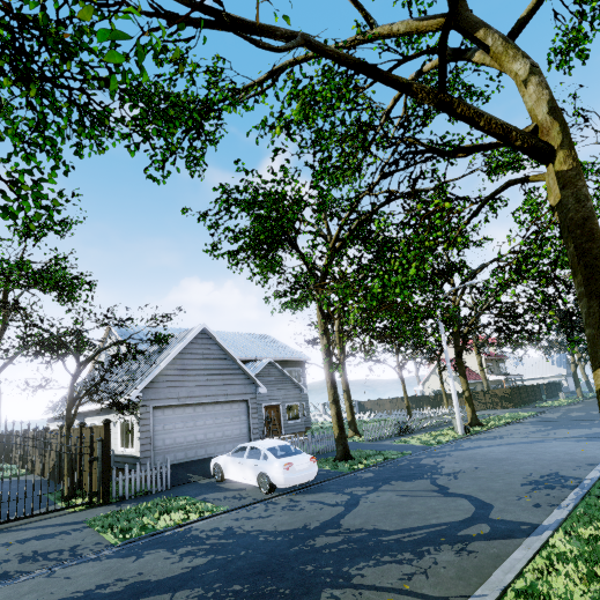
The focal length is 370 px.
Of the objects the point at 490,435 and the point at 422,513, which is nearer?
the point at 422,513

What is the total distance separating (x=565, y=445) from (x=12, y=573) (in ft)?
60.9

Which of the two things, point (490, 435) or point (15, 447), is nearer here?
point (490, 435)

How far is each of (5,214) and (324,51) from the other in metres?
5.47

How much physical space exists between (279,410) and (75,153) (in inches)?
861

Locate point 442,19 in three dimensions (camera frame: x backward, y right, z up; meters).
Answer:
(-7.76, 2.75, 5.46)

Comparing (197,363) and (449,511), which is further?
(197,363)

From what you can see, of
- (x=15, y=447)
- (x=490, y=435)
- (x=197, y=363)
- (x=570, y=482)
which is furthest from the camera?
(x=15, y=447)

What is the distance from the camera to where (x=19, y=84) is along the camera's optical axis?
569 centimetres

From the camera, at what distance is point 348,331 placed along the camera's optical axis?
983 inches

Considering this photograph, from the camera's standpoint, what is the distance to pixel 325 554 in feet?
21.0

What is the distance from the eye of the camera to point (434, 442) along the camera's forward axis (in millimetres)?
19292

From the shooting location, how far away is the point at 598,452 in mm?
13339

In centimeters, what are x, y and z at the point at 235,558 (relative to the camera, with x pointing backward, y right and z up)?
(-649, -121, -481)

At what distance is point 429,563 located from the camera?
226 inches

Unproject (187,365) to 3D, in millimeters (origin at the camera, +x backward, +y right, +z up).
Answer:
(-16593, -5188, -3086)

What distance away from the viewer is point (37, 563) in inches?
276

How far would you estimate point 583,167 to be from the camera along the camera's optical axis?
37.3 feet

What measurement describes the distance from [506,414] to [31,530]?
35.0 m

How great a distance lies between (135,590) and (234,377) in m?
12.6

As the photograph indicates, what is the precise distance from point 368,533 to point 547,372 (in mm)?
66831

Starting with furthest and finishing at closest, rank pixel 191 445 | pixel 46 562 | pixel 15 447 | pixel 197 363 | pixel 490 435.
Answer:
pixel 15 447, pixel 490 435, pixel 197 363, pixel 191 445, pixel 46 562

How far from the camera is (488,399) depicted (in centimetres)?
4253
